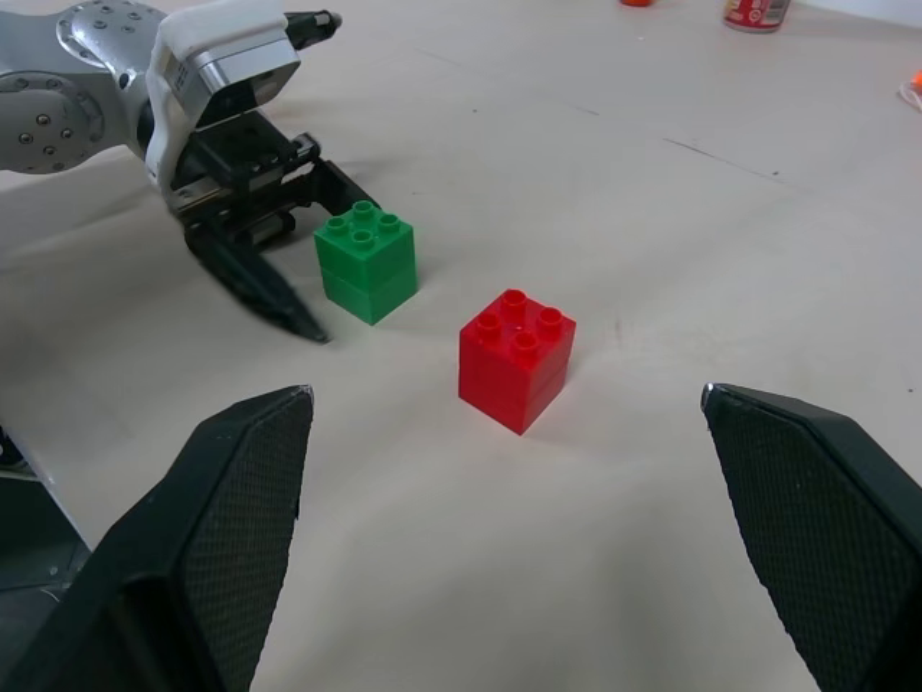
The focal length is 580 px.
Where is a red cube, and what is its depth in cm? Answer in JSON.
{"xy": [516, 345], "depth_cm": 18.8}
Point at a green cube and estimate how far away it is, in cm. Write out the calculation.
Pixel: (366, 253)
Opposite edges: (357, 202), (380, 319)
Size in pixels = √((380 - 357)² + (319 - 202)²) = 119 px
True size ≈ 5.1 cm
Depth = focal length × true size / size in pixels = 580 × 5.1 / 119 = 24.9 cm
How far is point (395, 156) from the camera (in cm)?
35.2
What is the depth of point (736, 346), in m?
0.238
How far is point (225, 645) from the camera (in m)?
0.063
